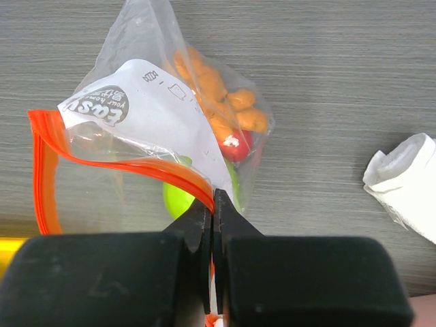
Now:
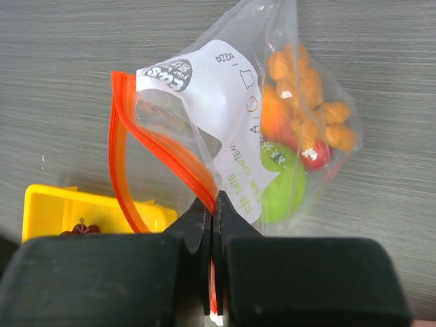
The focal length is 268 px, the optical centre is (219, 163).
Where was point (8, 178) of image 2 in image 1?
out of view
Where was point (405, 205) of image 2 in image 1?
[307, 205]
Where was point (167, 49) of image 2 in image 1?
[61, 64]
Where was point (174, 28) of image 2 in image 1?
[66, 42]
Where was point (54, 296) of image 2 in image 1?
on the gripper
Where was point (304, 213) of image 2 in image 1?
hidden
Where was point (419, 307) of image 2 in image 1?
hidden
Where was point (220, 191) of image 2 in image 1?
on the gripper
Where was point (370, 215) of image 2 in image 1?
[280, 219]
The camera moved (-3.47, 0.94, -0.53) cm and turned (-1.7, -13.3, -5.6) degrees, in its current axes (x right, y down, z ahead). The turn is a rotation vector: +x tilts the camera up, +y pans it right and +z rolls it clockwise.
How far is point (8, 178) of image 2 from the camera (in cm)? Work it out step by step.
Same point in image 1: out of view, so can't triangulate
Estimated depth: about 50.6 cm
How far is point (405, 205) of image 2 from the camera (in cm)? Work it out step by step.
Same point in image 1: (307, 205)
Lens distortion: small
With the camera's turn undone = (307, 205) rotated by (1.7, 13.3, 5.6) degrees = (377, 214)
Parallax in x = 377 - 405 = -28 px
Pixels from centre = 377 - 219 = 158 px
Depth = (focal length * move right - pixels from centre * move ahead) / parallax = (268 * (-3.47) - 158 * (-0.53)) / (-28) = (-929.96 - (-83.74)) / (-28) = -846.22 / (-28) = 30.2 cm
